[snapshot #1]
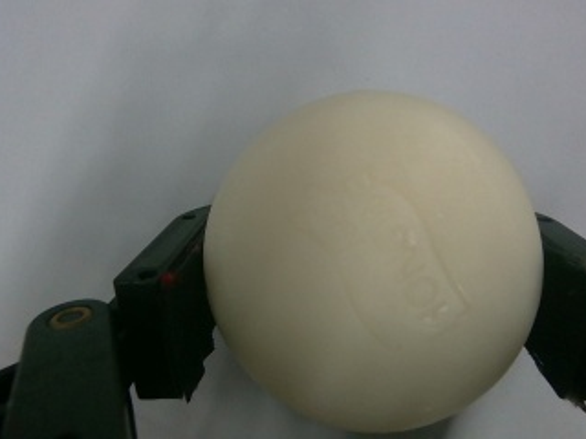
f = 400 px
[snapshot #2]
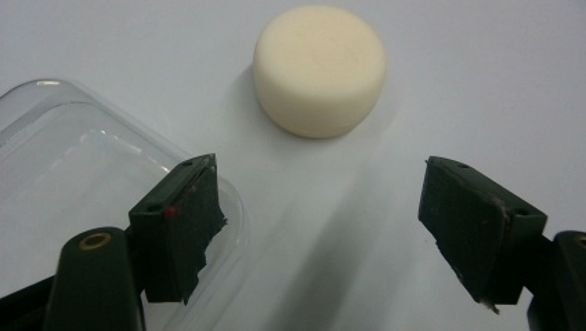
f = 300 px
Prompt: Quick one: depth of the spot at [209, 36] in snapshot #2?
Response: Maybe 7.4 inches.

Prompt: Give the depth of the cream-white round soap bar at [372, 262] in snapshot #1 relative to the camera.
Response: Close to 2.4 inches.

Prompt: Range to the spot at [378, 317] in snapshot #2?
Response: Looks like 5.0 inches.

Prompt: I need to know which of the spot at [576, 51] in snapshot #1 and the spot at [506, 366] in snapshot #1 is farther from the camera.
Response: The spot at [576, 51] in snapshot #1 is farther.

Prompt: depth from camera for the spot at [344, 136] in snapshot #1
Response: Close to 2.6 inches.

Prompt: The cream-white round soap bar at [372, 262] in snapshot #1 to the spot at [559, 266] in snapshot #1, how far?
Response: roughly 1.5 inches

